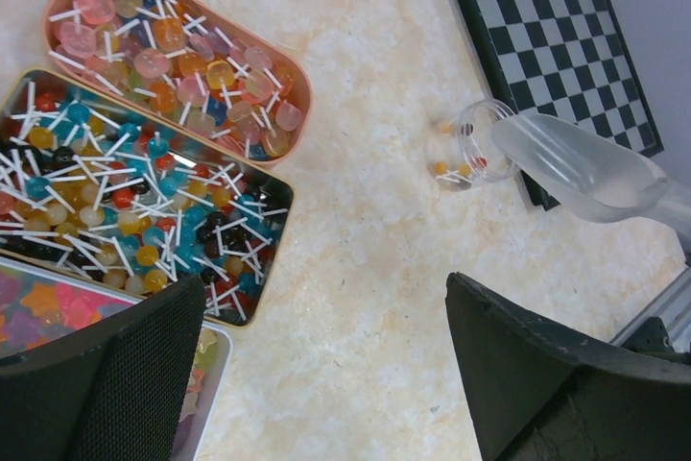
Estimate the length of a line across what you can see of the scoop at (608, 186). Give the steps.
Physical size ≈ 5.3 cm
Edges: (593, 221), (625, 149)
Apparent size = √((625 − 593)² + (221 − 149)²) = 79 px
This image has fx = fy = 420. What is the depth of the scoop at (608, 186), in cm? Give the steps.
Depth = focal length × physical size / apparent size = 420 × 5.3 / 79 = 28.2 cm
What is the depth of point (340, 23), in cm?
42.3
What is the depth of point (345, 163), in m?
0.40
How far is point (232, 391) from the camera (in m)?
0.32
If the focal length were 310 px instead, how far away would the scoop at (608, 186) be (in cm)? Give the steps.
Depth = focal length × physical size / apparent size = 310 × 5.3 / 79 = 20.8 cm
